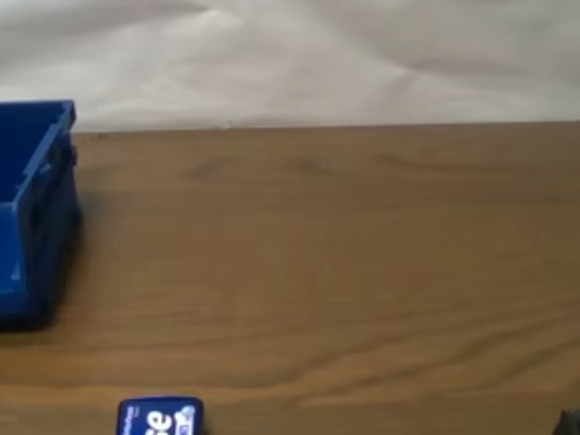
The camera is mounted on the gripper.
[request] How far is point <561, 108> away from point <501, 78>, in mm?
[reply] 77 millimeters.
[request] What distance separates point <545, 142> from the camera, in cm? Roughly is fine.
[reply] 62 centimeters.
